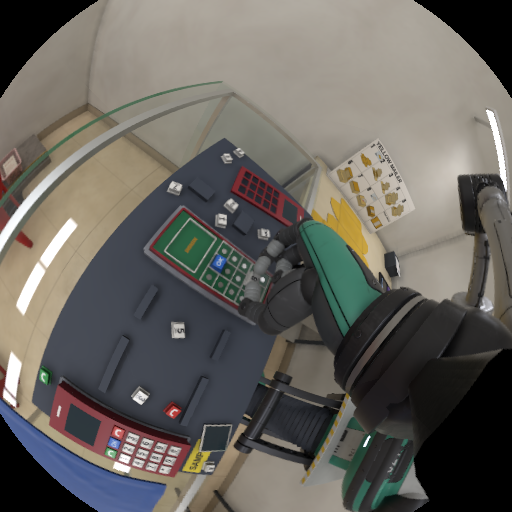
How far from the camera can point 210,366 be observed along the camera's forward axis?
0.547 ft

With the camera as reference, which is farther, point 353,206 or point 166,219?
point 353,206

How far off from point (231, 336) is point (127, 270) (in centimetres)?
13.3

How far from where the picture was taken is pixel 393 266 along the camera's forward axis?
2.787 ft

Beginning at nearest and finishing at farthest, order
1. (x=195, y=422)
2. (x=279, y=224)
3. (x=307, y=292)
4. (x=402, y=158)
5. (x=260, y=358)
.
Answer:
(x=307, y=292) < (x=195, y=422) < (x=260, y=358) < (x=279, y=224) < (x=402, y=158)

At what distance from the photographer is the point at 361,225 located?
2.635 feet

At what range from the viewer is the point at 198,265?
180mm

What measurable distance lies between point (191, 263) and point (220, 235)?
49 millimetres

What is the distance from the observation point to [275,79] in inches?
20.11

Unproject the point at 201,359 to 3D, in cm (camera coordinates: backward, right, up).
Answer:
(-16.4, -5.8, -10.9)

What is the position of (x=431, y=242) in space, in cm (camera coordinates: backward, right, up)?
(-76.7, 112.1, 8.6)

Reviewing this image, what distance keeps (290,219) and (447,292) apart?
103.8 centimetres

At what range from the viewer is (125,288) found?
0.466ft

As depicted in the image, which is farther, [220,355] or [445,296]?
[445,296]

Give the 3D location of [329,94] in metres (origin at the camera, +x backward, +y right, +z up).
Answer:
(-0.491, 0.303, 0.667)

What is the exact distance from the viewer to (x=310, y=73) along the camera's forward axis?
44.1 cm

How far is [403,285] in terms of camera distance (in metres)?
0.850

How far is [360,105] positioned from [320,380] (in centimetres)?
147.8

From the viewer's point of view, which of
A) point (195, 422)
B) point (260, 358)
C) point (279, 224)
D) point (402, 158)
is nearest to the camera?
point (195, 422)

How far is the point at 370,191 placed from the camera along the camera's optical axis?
2.276 feet

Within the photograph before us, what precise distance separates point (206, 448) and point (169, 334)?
0.153m

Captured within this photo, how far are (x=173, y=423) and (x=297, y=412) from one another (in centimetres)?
44.2
